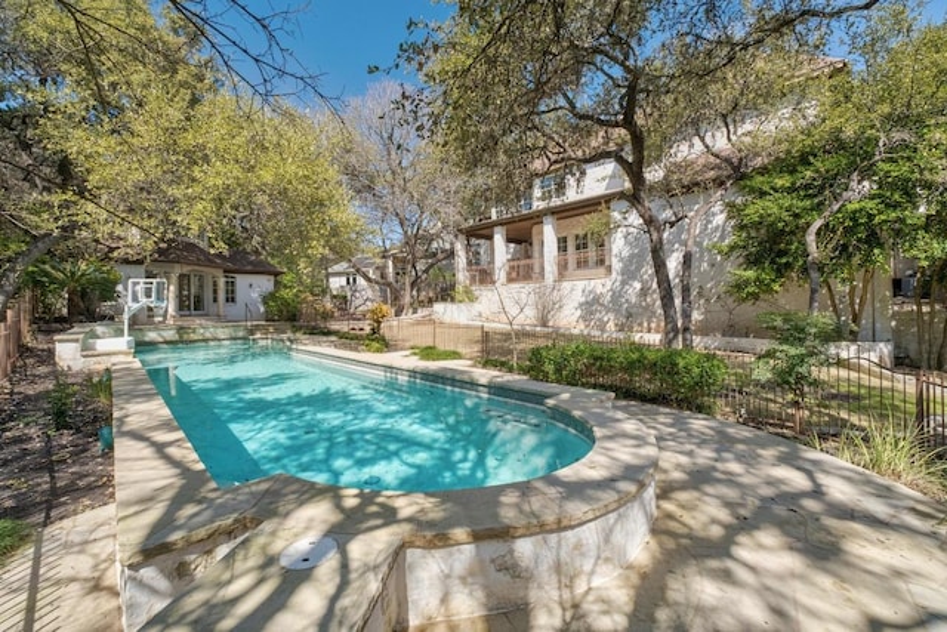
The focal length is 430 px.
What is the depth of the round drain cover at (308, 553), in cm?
231.8
